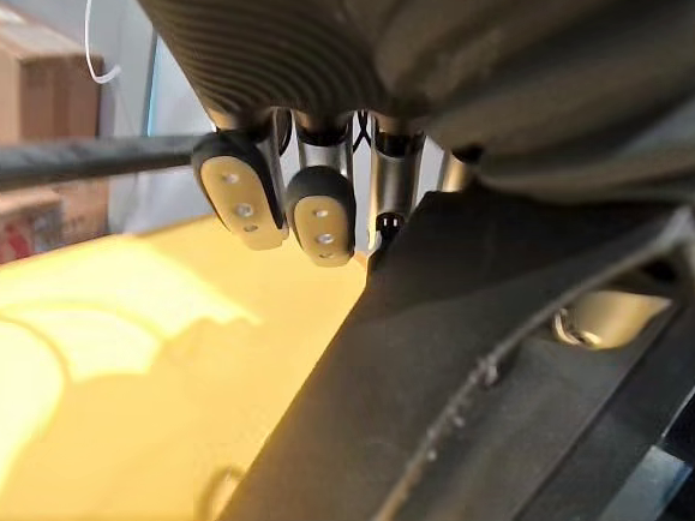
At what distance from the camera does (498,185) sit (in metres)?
0.065

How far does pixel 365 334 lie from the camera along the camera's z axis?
0.249ft

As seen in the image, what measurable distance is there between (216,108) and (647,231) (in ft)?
0.283

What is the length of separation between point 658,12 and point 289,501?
96mm

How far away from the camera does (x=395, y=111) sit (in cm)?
7.5

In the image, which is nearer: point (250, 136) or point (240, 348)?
point (250, 136)

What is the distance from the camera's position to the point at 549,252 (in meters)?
0.062

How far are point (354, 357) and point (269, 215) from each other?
55 millimetres

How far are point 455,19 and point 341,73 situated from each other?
0.025 m

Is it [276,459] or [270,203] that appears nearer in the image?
[276,459]

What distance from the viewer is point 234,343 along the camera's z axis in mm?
231

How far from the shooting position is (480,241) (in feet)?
0.226

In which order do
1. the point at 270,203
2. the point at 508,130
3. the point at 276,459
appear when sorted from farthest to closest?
the point at 270,203
the point at 276,459
the point at 508,130

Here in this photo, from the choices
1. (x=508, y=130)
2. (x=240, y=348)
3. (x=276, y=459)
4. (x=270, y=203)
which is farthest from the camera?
(x=240, y=348)

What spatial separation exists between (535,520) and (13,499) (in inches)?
7.14

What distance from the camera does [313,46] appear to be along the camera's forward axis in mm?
63

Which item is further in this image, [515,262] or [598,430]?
[598,430]

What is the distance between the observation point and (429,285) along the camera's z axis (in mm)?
72

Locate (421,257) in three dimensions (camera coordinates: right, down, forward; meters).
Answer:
(0.016, -0.001, 0.075)

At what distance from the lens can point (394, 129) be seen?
0.102 meters

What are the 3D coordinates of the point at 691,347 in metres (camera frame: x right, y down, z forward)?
(0.113, 0.029, 0.113)

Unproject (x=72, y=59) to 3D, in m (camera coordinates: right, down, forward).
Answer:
(-0.647, -0.472, 0.886)

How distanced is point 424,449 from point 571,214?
1.91 inches
